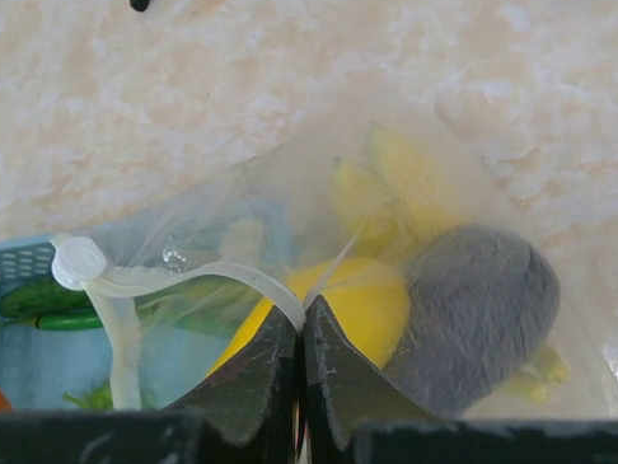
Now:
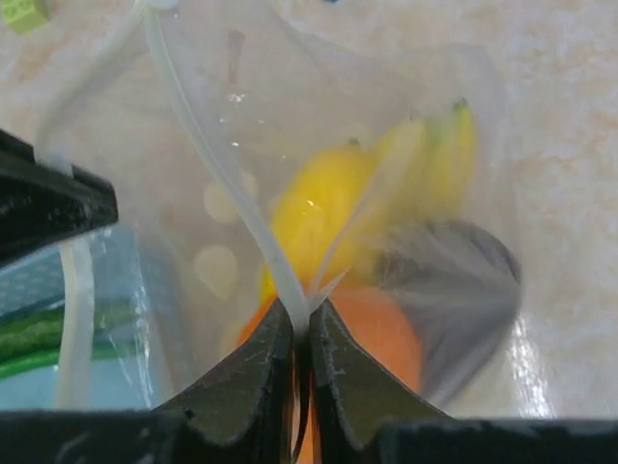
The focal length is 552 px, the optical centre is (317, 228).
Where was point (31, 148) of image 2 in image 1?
moved
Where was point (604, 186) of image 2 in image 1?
out of view
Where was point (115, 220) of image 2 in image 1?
moved
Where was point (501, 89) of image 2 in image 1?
out of view
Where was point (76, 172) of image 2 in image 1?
moved
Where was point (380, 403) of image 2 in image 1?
on the gripper
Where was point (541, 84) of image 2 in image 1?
out of view
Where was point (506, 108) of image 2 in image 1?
out of view
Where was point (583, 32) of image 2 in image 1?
out of view
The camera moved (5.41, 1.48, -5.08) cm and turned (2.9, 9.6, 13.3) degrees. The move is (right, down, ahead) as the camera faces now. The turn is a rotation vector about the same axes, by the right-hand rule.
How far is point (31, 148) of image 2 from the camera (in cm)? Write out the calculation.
In image 1: it moved, so can't triangulate
Depth by eye ≈ 20.3 cm
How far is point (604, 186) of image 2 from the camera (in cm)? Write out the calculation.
In image 1: out of view, so can't triangulate
Depth by eye ≈ 39.1 cm
